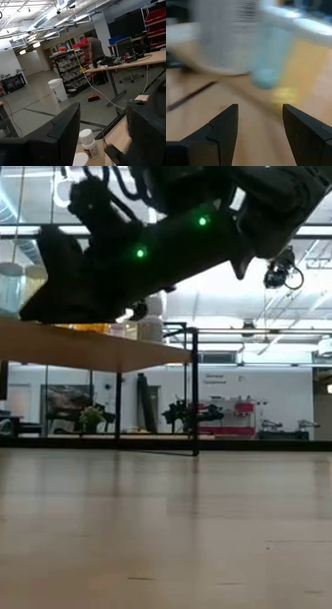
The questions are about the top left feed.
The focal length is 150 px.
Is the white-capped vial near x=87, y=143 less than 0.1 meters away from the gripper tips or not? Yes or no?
No
